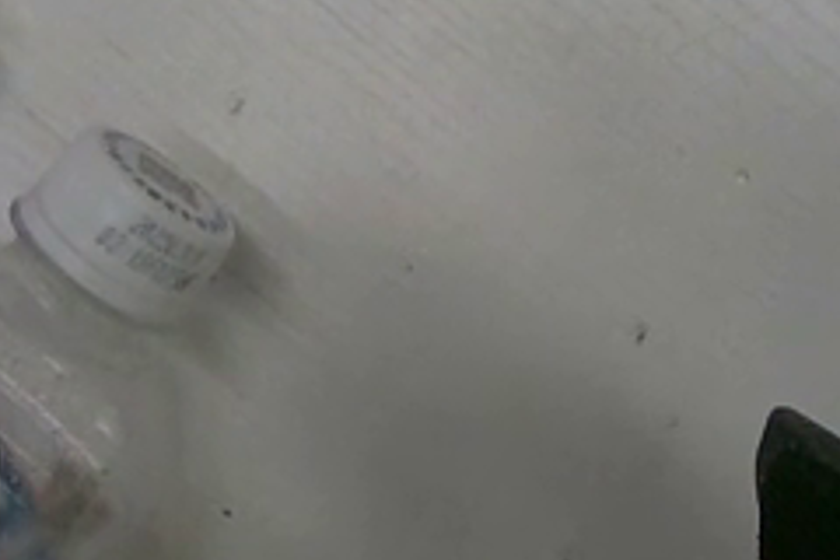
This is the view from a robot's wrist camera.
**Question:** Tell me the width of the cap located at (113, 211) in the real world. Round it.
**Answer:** 1 inch or so.

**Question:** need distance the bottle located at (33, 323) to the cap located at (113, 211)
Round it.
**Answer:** The distance is about 1 inch.

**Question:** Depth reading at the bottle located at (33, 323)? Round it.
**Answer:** It's about 8 inches away.

